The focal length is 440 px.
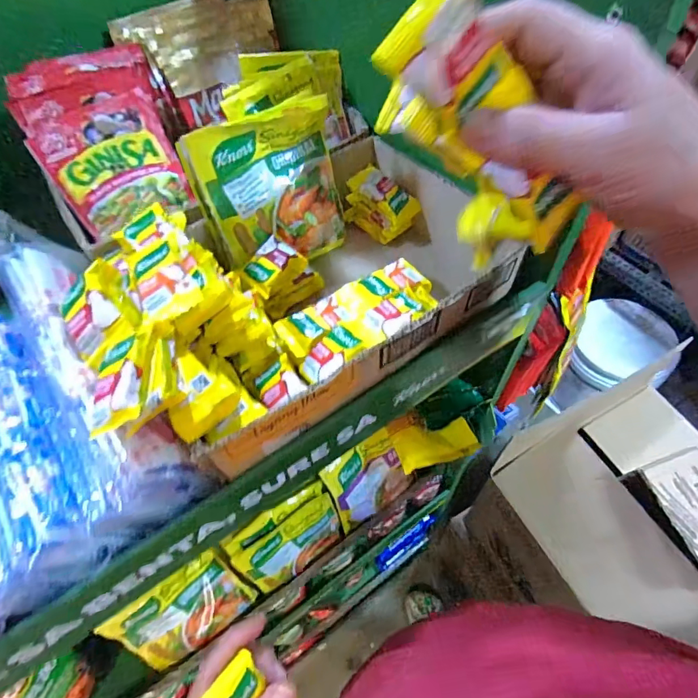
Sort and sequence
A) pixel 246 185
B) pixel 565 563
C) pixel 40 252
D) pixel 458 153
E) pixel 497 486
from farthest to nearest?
pixel 497 486 > pixel 565 563 > pixel 246 185 > pixel 40 252 > pixel 458 153

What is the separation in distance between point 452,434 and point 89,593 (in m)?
0.342

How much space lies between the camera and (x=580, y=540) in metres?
0.693

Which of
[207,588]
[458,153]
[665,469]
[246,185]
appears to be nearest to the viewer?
[458,153]

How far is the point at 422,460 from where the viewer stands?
453 mm

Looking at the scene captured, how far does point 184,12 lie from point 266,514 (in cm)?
49.9

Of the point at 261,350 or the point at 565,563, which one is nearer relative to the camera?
the point at 261,350

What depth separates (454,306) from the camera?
301mm

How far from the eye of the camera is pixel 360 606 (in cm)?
119.5

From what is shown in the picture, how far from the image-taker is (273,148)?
0.343 meters

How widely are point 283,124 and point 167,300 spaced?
167mm

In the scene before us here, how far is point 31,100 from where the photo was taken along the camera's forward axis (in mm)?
382

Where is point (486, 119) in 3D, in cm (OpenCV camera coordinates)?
(5.8, -9.6, 18.3)

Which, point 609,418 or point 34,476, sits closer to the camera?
point 34,476

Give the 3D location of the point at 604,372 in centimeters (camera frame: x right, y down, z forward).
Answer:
(68.7, 6.2, 117.3)

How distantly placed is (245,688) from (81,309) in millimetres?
243

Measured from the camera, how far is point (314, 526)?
0.475 m

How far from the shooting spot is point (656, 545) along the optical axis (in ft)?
2.037

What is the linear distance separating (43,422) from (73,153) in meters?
0.266

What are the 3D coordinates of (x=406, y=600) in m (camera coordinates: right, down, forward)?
(0.157, 0.675, 1.192)

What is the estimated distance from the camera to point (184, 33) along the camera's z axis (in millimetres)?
441

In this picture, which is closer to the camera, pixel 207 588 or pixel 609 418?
pixel 207 588

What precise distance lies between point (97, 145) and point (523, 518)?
0.776 m
